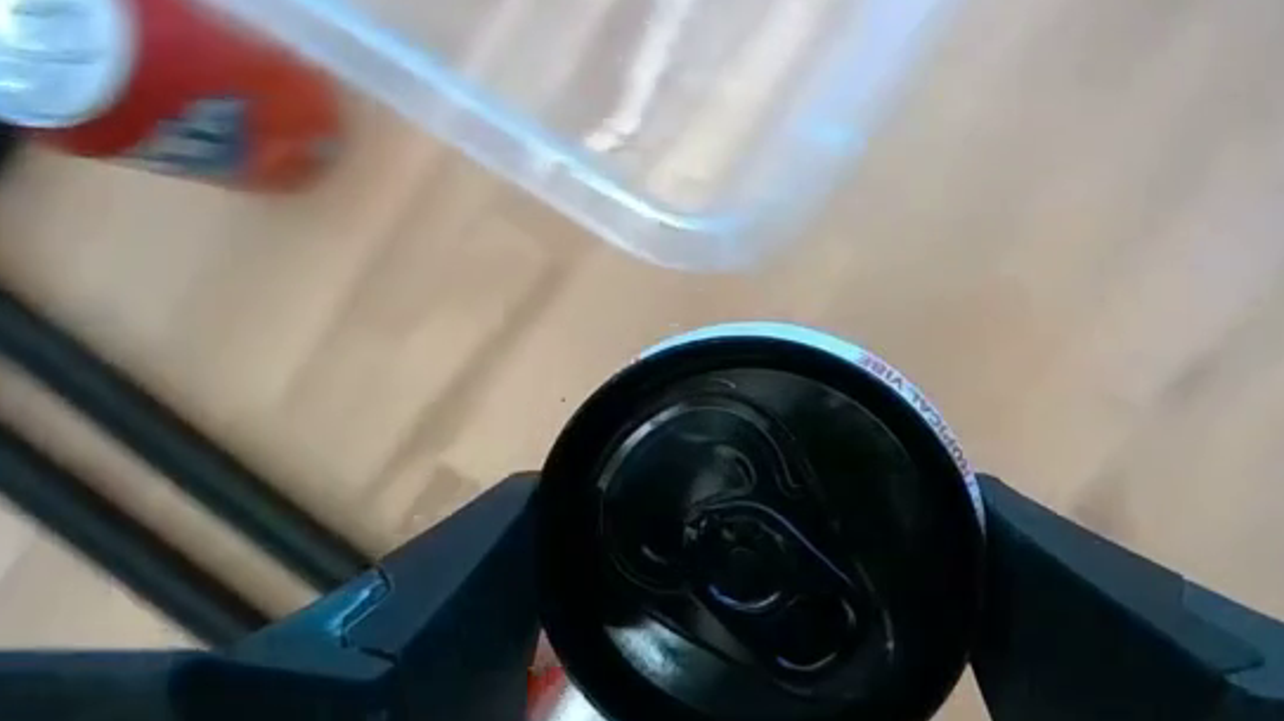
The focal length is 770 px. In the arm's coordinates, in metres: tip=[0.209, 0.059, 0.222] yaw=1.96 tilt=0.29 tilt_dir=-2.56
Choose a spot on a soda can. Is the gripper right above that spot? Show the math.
Soda can: at (757, 585)
Where the gripper would land: (718, 514)
Gap right in the picture ≈ 0.004 m
Gap up in the picture ≈ -0.006 m
Picture right, in the arm's axes = (cos(yaw), sin(yaw)) = (cos(1.96), sin(1.96)) = (-0.379, 0.925)
Picture up, in the arm's axes = (-sin(yaw), cos(yaw)) = (-0.925, -0.379)
Move = gap right * picture right + gap up * picture up = 0.004 * (-0.379, 0.925) + (-0.006) * (-0.925, -0.379) = (0.004, 0.006) m
Goal = tip + move = (0.209, 0.059) + (0.004, 0.006) = (0.213, 0.065) m
Length of the move = sqrt(0.004^2 + 0.006^2) = 0.007 m
Lined up (within 0.02 m)? 0.007 < 0.02, so yes
